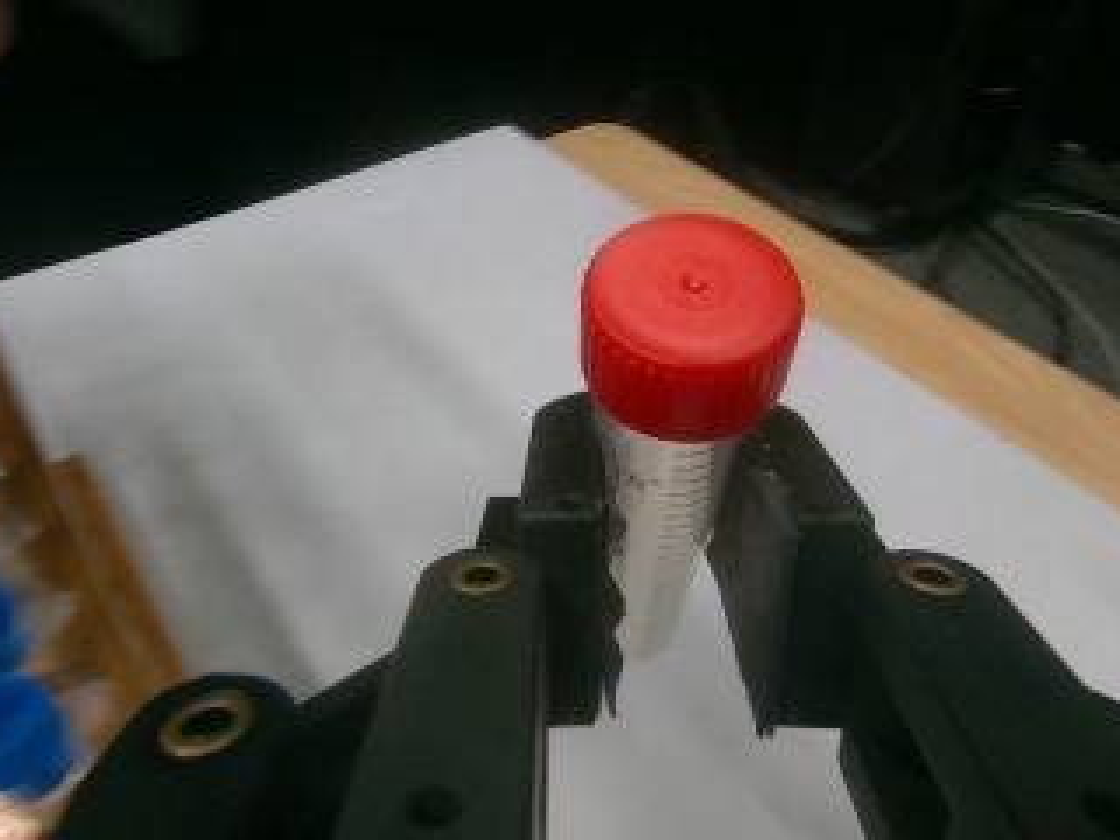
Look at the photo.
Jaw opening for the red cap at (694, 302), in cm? About 1.7 cm across.
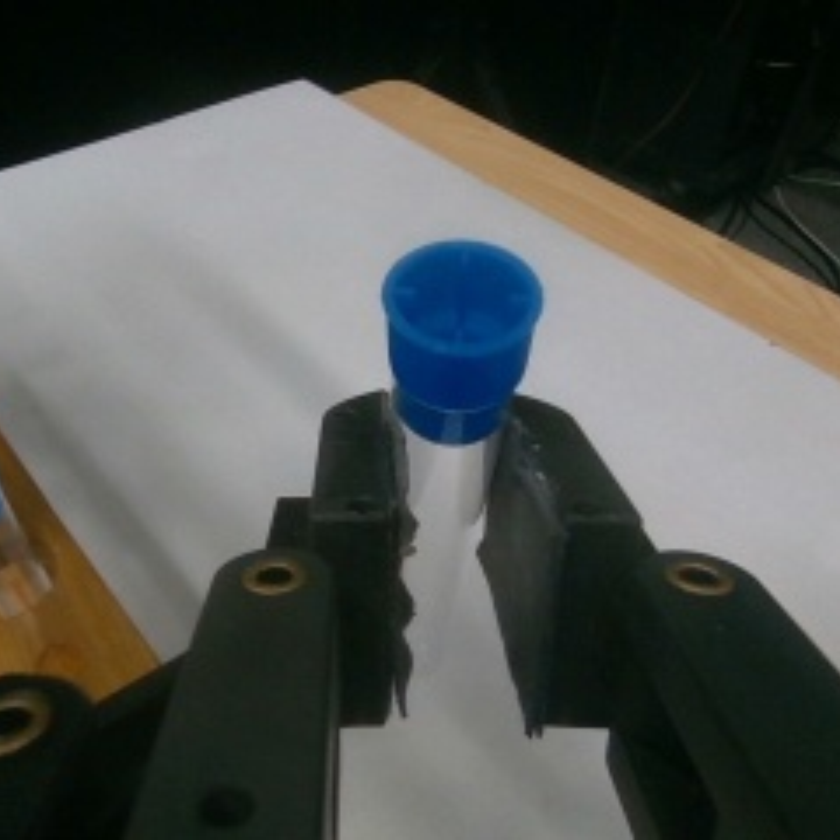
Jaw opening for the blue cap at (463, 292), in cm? About 1.2 cm across.
